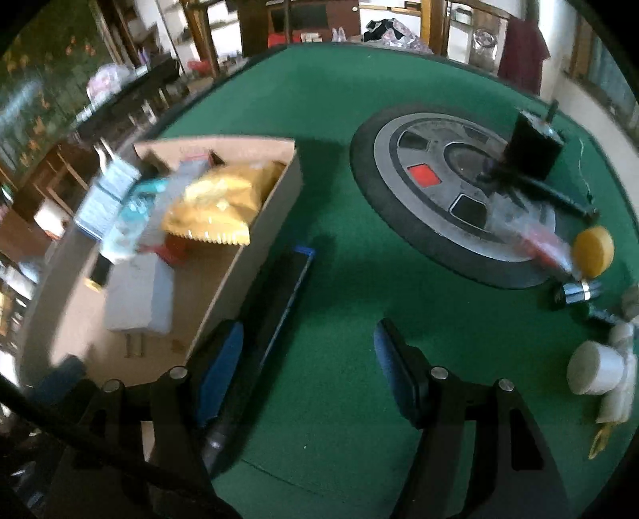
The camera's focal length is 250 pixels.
Which has the lower depth value, the spot at (140, 322) or the spot at (404, 183)? The spot at (140, 322) is closer.
Which has the lower depth value, the spot at (382, 292) or the spot at (154, 198)? The spot at (382, 292) is closer.
Which has the lower depth value, the spot at (354, 436) or the spot at (120, 175)? The spot at (354, 436) is closer.
distance from camera to the spot at (361, 88) (inches)? A rough figure will do. The camera is 10 in from the spot at (361, 88).
Distance between the spot at (361, 88) and the spot at (120, 175) please
Answer in inches. A rough figure will do. About 12 in.
